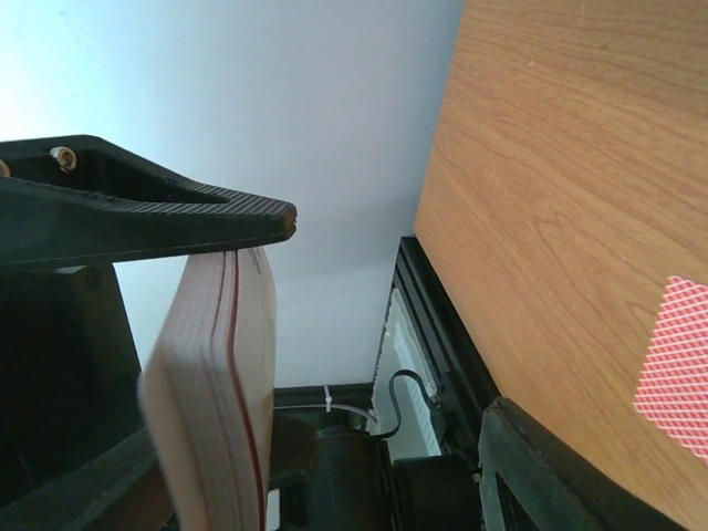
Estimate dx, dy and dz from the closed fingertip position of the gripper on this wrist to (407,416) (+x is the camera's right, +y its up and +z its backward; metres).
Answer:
(0.061, -0.143, -0.409)

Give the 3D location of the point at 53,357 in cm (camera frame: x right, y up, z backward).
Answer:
(-8.4, -2.6, -12.0)

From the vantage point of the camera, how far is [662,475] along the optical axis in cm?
17.7

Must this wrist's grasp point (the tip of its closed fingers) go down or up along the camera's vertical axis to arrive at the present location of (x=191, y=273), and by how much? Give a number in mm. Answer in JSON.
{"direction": "up", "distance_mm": 32}

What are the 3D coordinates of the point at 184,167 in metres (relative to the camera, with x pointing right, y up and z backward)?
(-0.184, 0.105, -0.467)

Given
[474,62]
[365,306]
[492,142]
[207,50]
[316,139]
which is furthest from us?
[365,306]

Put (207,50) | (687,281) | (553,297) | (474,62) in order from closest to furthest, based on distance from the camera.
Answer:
(687,281)
(553,297)
(474,62)
(207,50)

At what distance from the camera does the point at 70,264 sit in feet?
0.284

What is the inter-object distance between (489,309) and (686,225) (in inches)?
6.40

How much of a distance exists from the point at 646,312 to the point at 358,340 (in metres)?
0.498

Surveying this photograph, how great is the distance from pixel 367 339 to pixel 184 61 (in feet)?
1.431

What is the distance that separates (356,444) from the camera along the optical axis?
30.2cm

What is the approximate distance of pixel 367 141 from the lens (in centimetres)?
47.7

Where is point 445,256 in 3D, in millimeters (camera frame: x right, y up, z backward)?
(84, 8, -402)

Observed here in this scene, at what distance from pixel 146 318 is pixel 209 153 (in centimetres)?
24.9

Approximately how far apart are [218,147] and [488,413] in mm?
435

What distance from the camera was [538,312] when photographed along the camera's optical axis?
262mm

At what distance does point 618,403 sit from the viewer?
0.199 m

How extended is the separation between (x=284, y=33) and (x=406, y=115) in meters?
0.147

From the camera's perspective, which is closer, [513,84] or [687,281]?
[687,281]

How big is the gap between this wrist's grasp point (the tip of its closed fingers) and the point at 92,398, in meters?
0.089

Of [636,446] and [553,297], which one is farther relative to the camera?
[553,297]

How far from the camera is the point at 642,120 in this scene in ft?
0.616

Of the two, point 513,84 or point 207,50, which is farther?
point 207,50

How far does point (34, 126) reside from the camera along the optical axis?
16.65 inches

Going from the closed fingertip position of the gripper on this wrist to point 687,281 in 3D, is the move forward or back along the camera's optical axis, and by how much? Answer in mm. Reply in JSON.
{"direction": "forward", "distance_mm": 71}

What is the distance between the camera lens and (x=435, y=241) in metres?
0.427
